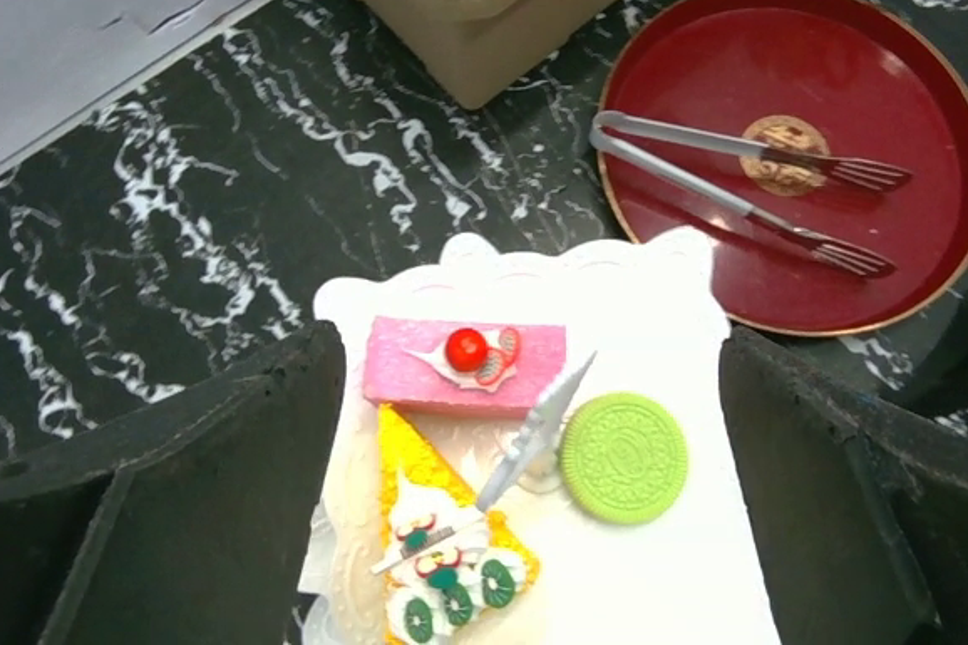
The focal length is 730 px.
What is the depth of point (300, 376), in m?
0.123
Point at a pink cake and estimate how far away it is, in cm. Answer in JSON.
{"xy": [407, 384], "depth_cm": 22.8}
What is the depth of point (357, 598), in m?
0.225
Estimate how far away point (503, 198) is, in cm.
56.0
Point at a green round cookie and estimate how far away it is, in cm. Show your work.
Pixel: (623, 443)
Opposite edges: (623, 392), (623, 523)
Size in the image = 523 - 392 = 131 px
Actual size: about 4.2 cm
Depth = focal length * actual size / size in the image = 730 * 4.2 / 131 = 23.4 cm
